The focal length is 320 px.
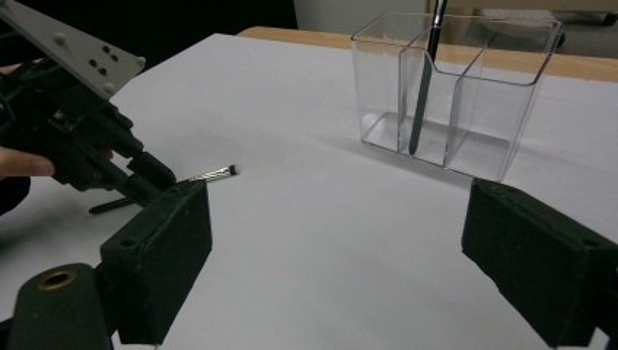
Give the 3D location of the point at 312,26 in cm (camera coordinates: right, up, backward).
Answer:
(2.4, 80.4, -172.2)

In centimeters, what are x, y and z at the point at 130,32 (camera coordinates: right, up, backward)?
(-67.9, 54.2, -120.2)

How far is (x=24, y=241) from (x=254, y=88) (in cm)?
29.9

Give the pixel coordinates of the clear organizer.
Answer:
[503,102]

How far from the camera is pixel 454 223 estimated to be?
225 mm

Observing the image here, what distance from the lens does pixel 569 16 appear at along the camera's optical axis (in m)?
1.57

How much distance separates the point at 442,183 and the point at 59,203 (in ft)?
1.23

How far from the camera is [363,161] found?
291 millimetres

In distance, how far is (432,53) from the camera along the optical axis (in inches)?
9.80

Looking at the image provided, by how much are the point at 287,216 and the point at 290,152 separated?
0.269 feet

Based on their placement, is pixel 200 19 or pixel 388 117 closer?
pixel 388 117

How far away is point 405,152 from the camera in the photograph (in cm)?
28.0

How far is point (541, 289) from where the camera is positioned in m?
0.07

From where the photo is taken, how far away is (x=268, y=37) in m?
0.63

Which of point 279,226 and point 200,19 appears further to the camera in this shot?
point 200,19

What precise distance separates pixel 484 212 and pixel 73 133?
0.891 ft

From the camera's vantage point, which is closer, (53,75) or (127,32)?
(53,75)

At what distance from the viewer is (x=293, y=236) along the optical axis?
0.24 metres
